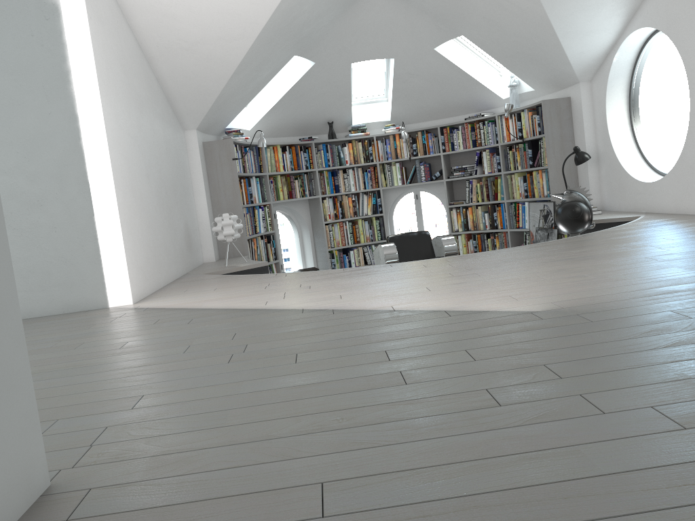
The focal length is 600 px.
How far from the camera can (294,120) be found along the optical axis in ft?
27.4

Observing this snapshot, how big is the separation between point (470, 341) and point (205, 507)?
3.90ft

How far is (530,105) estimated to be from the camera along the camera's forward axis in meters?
7.36

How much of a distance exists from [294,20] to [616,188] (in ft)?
12.6

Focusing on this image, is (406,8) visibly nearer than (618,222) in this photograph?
No

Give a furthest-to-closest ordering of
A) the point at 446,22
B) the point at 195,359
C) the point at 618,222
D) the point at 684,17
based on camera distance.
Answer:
the point at 446,22 > the point at 618,222 > the point at 684,17 > the point at 195,359

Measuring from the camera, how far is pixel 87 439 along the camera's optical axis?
1.63 metres

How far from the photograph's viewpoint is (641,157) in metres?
6.43

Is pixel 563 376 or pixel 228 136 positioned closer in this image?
pixel 563 376

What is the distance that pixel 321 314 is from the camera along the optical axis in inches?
116

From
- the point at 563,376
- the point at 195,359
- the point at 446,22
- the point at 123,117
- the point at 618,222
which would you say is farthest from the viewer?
the point at 446,22

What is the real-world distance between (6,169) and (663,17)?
5453mm

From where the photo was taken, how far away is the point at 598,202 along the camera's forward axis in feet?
22.7

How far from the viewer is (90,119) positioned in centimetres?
403

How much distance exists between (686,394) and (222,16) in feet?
15.2

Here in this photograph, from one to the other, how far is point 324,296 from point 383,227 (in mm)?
5475

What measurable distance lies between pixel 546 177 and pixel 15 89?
571 centimetres

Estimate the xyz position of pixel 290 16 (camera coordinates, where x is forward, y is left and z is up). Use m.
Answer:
(5.53, 0.52, 2.08)

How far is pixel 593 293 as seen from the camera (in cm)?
263

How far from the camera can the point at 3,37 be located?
13.0 feet

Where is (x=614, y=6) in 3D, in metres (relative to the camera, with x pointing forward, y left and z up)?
(5.61, -2.49, 2.20)

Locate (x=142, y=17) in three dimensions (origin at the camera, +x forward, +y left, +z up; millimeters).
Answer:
(4913, 1671, 1834)

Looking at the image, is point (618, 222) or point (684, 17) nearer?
point (684, 17)
